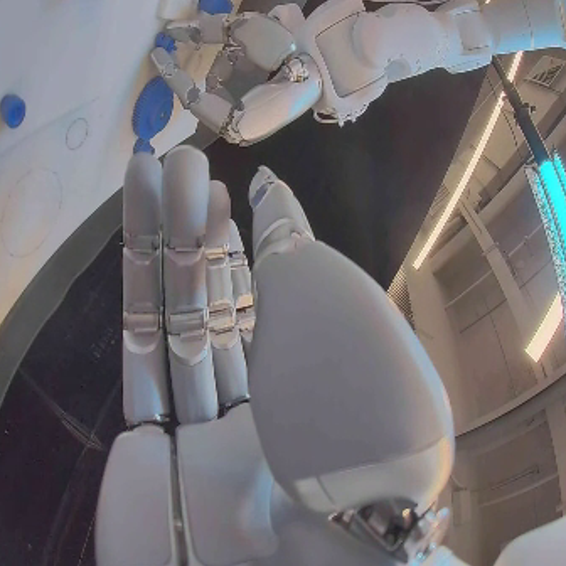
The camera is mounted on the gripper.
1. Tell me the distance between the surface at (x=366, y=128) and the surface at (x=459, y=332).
approximately 232.5 cm
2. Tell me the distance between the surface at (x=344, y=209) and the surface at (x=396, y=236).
approximately 36.5 cm
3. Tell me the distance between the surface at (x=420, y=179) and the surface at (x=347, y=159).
approximately 46.0 cm
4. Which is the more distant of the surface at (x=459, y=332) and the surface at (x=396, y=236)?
the surface at (x=459, y=332)
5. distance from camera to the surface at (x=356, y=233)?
approximately 123.3 cm
